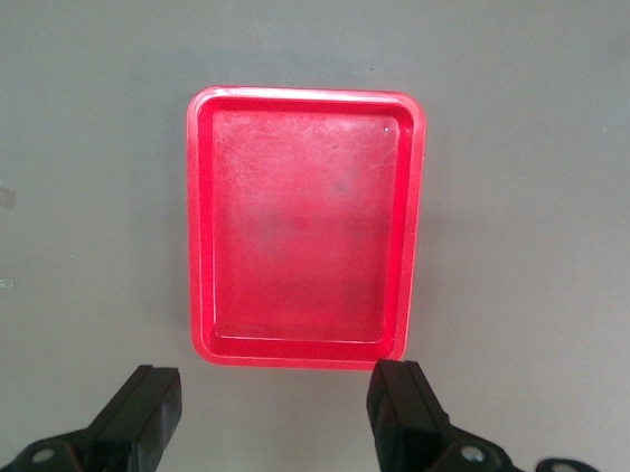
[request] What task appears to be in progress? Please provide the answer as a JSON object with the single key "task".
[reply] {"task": "approaching or handling an empty tray"}
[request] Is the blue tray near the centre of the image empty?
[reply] The tray is red, not blue.
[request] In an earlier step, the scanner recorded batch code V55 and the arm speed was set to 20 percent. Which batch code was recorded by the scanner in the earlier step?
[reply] The scanner recorded batch code V55.
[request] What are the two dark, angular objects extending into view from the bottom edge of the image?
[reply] Gripper fingers
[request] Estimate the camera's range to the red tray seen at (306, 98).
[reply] I'd estimate 476 mm.
